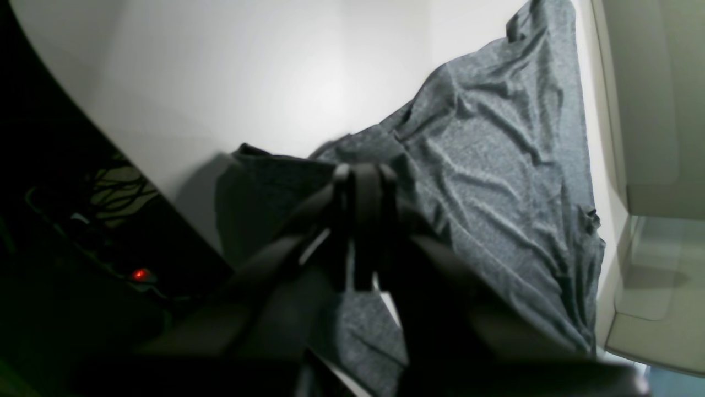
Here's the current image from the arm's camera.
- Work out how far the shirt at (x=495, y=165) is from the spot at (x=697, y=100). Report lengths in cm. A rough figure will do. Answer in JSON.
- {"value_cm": 49}
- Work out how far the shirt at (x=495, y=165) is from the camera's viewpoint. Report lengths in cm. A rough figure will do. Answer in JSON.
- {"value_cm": 36}
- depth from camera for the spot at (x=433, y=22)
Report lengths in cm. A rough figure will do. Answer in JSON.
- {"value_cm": 29}
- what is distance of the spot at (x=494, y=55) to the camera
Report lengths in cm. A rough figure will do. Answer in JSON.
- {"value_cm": 35}
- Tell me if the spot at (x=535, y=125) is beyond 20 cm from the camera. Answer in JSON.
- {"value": true}
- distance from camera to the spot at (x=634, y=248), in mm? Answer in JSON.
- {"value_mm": 761}
